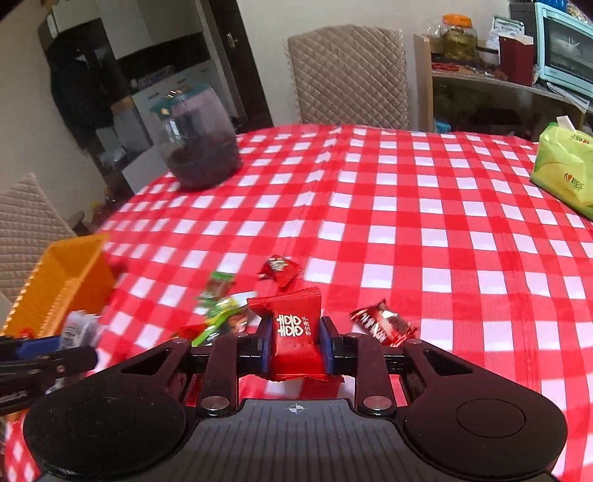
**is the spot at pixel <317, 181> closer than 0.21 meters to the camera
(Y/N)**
N

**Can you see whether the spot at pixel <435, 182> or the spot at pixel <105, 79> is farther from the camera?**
Probably the spot at pixel <105, 79>.

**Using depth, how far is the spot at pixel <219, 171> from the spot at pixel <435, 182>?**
Close to 0.326 meters.

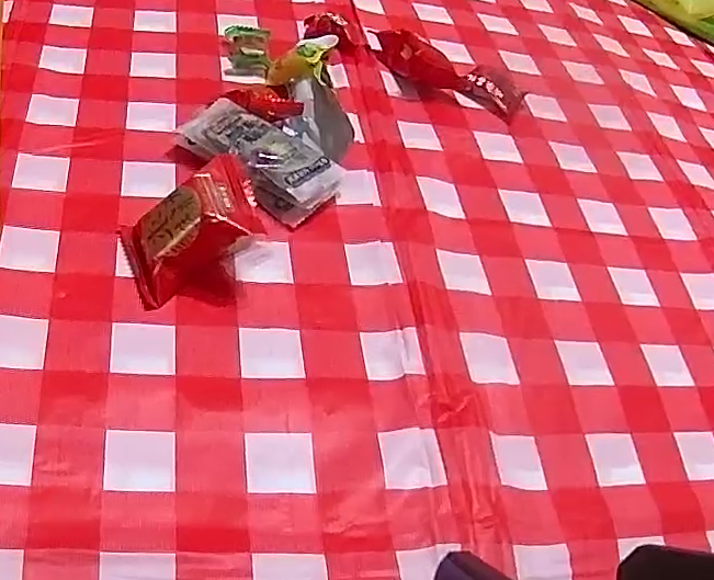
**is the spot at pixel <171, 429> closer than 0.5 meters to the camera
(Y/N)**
Y

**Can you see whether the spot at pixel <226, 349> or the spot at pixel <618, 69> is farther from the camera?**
Probably the spot at pixel <618, 69>.

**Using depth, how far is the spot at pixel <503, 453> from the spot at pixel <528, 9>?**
Close to 0.457 meters.

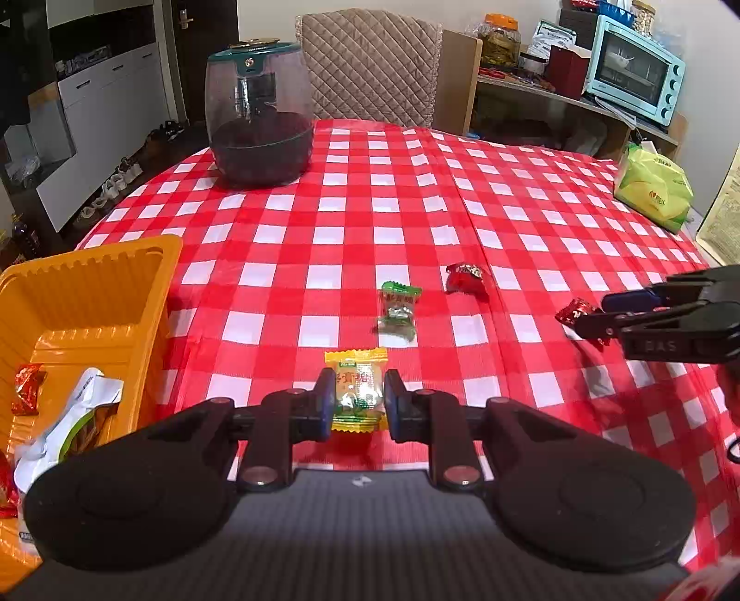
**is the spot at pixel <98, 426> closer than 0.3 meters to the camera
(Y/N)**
Y

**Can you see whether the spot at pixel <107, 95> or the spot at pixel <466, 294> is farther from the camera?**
Probably the spot at pixel <107, 95>.

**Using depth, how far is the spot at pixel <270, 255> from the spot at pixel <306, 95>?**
Close to 0.191 meters.

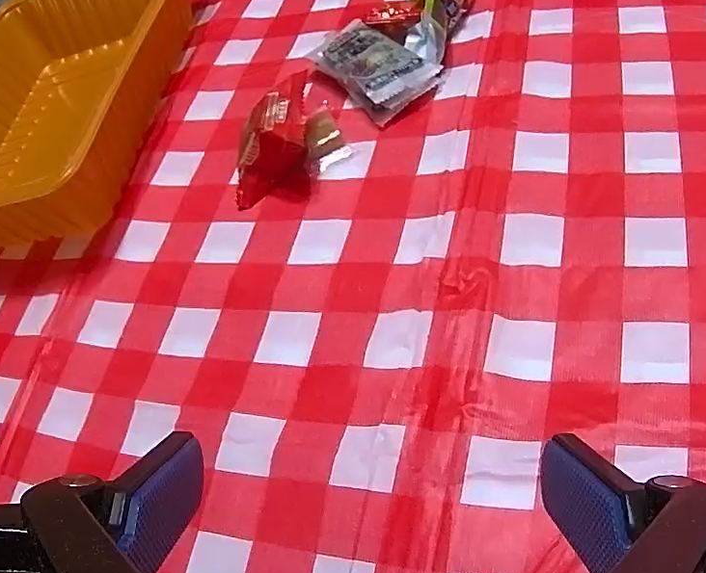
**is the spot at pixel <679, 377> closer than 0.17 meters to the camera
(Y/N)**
N

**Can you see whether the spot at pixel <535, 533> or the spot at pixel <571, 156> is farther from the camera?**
Probably the spot at pixel <571, 156>.

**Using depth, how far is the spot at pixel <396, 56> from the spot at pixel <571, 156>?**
Close to 0.121 meters.

